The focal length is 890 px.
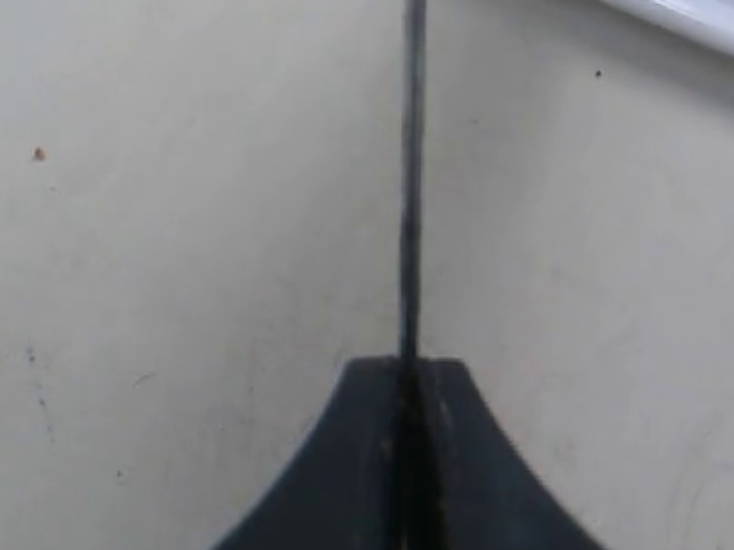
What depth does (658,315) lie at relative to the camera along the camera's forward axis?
270 millimetres

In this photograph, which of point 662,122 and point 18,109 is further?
point 662,122

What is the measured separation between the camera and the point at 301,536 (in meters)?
0.078

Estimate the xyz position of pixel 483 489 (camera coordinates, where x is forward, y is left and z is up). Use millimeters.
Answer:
(85, -11, -20)

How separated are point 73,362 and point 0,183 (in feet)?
0.172

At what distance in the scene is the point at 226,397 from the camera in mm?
252

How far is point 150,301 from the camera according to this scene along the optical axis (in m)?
0.250

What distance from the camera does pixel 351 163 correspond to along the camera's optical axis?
10.21 inches

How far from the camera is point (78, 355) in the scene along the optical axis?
24.7 cm

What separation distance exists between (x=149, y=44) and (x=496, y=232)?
0.115 metres

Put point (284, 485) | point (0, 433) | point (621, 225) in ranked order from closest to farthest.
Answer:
point (284, 485)
point (0, 433)
point (621, 225)

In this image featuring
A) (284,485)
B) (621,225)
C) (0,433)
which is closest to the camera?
(284,485)

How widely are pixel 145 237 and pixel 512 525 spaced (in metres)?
0.189

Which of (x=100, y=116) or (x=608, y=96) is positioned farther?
(x=608, y=96)

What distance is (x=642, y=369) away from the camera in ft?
0.882

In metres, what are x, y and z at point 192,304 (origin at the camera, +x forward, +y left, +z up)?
(0.251, 0.048, -0.008)

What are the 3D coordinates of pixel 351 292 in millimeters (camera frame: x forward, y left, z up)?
(258, 4, -5)

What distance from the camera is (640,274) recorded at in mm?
270

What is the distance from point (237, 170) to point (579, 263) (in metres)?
0.105

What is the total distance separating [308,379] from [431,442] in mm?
162

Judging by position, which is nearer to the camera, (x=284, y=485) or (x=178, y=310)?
(x=284, y=485)

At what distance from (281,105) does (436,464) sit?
0.183m

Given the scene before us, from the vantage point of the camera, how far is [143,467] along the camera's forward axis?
248mm
